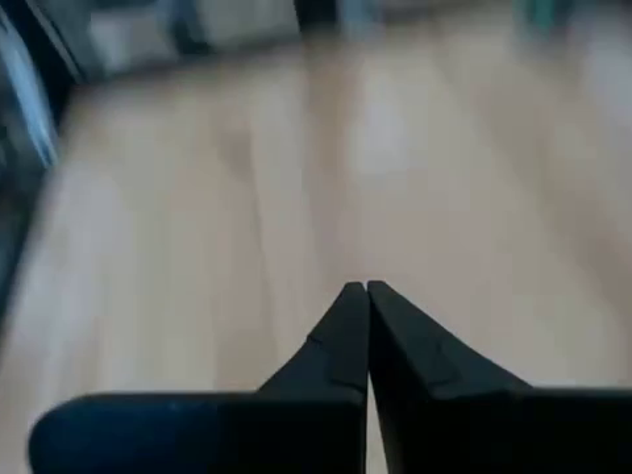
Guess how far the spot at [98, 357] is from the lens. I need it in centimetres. ~33.3 cm.
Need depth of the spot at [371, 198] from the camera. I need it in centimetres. ~38.4 cm.
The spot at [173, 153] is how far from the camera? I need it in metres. ~0.465 m.
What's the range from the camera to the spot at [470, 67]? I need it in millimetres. ~471 mm.
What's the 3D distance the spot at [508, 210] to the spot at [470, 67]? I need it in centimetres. ~20.3 cm.
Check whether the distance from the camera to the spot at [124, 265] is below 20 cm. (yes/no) No.
